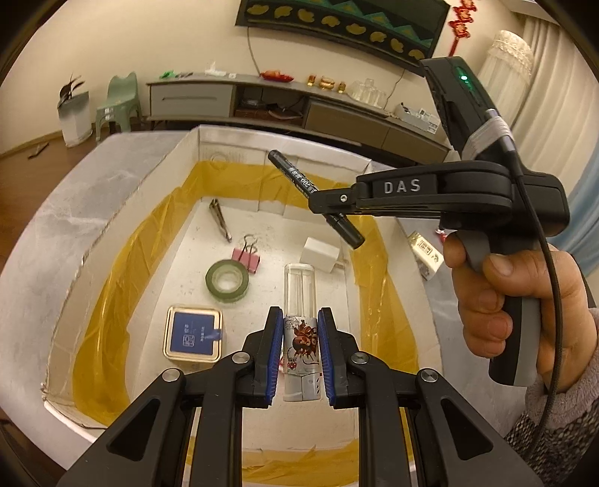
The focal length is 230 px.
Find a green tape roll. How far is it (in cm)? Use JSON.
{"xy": [227, 281], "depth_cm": 24.1}
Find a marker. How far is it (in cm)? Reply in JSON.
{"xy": [296, 180], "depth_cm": 20.4}
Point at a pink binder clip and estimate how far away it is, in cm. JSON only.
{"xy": [247, 259], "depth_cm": 26.2}
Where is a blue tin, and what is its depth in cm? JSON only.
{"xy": [194, 334], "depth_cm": 15.7}
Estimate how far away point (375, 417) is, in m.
0.051
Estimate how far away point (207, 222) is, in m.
0.298
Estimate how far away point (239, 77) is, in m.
1.169
